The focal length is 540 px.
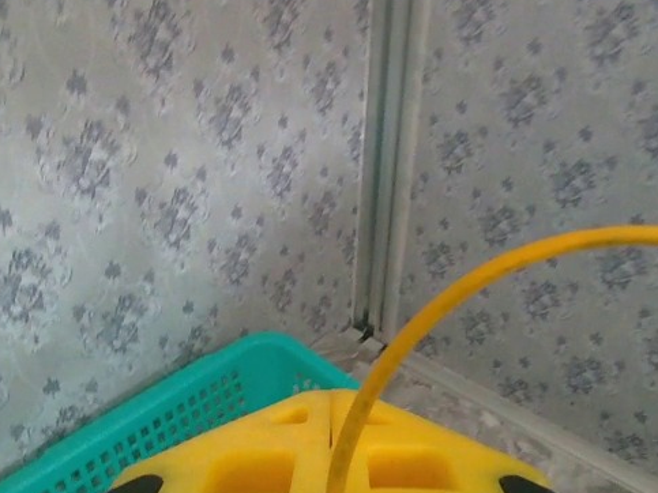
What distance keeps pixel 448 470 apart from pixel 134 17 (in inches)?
12.84

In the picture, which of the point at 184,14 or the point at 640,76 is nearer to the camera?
the point at 184,14

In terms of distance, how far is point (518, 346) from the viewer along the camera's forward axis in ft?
1.916

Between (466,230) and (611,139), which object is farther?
(466,230)

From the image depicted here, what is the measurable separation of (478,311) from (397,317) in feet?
0.379

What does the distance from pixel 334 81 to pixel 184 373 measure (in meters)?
0.287

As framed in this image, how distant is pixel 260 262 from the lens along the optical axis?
0.495 metres

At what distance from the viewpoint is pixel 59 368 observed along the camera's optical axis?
14.21 inches

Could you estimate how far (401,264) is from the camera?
63.8 cm

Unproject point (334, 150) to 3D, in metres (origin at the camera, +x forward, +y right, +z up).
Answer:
(0.525, 0.005, 0.095)

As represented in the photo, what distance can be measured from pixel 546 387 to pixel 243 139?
414mm

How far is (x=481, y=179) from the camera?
1.743 feet

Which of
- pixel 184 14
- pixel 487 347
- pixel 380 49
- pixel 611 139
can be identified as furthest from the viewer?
pixel 487 347

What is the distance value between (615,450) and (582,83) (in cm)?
37.2

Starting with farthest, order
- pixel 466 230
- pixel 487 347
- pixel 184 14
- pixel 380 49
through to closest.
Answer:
1. pixel 487 347
2. pixel 466 230
3. pixel 380 49
4. pixel 184 14

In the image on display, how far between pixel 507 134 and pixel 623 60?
0.113 m

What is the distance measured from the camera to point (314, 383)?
17.47 inches

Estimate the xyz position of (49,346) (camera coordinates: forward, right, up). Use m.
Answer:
(0.349, -0.183, -0.066)

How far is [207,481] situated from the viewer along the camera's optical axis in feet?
0.214

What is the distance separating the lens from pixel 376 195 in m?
0.589

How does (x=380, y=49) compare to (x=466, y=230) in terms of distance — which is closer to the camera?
(x=380, y=49)

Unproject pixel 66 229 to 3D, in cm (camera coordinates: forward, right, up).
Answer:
(32.9, -16.4, 1.1)

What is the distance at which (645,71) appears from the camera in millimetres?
408
